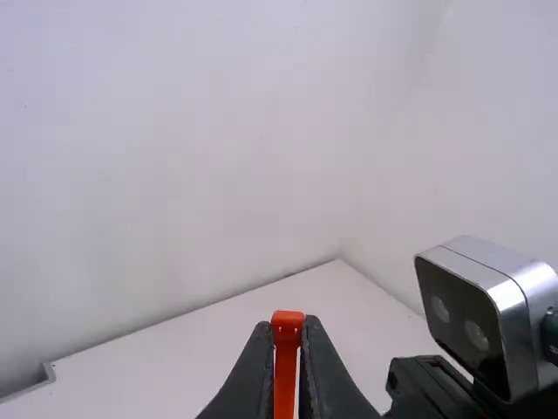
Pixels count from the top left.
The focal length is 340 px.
<question>Tell me the depth offset from the spot at <220, 120> to the spot at <402, 174>.</question>
<answer>Roughly 0.400m farther from the camera.</answer>
<question>How do the spot at <30, 133> and the spot at <170, 249> compare, which is closer to the camera?</question>
<answer>The spot at <30, 133> is in front.</answer>
<question>How much is the distance from the spot at <278, 92> to the spot at <518, 345>?</question>
<answer>Roughly 0.509m in a straight line.</answer>
<question>From this vantage point, how far off is the spot at <278, 92>?</question>
<answer>Close to 0.543m.</answer>
<question>For this image, determine the depth of the spot at <504, 85>.</question>
<answer>Around 0.728m.</answer>
<question>What's the z-distance of the spot at <518, 345> from the camera?</question>
<answer>Maybe 0.097m.</answer>
